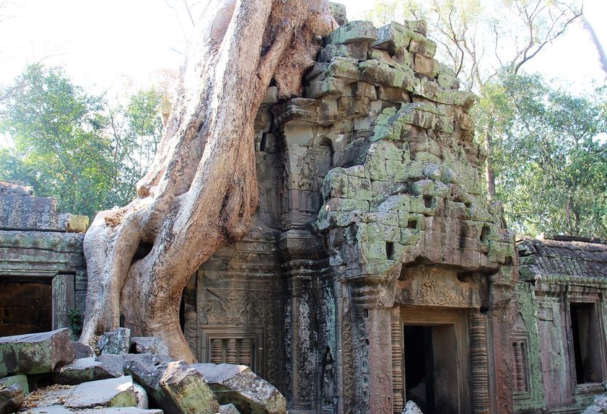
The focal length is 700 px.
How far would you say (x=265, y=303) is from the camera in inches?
327

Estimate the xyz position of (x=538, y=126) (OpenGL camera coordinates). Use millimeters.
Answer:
(6074, 2083, -18099)

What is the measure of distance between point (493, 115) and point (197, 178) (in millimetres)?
12693

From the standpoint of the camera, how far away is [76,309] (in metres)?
7.29

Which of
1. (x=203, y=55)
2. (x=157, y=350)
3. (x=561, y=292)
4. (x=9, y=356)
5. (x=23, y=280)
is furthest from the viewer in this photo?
(x=561, y=292)

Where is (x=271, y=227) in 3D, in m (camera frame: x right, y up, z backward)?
(-0.40, -0.25, -8.61)

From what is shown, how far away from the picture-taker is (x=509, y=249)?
8.75 meters

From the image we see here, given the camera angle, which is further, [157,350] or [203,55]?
[203,55]

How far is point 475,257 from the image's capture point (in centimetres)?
841

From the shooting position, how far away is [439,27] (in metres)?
19.9

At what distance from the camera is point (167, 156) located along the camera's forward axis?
26.7 ft

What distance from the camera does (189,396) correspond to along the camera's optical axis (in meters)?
4.70

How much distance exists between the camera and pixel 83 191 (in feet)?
47.1

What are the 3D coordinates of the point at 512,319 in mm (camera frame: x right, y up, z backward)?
(2930, -1581, -9734)

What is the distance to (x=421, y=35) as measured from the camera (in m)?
9.42

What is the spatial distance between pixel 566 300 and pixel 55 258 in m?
7.39

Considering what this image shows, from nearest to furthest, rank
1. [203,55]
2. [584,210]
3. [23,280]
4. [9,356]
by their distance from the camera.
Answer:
[9,356], [23,280], [203,55], [584,210]

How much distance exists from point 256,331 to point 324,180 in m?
1.95

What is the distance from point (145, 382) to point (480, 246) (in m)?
4.79

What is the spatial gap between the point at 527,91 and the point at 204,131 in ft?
41.8

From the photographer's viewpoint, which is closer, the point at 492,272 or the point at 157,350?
the point at 157,350

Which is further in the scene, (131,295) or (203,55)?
(203,55)

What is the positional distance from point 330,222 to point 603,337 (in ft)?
18.8
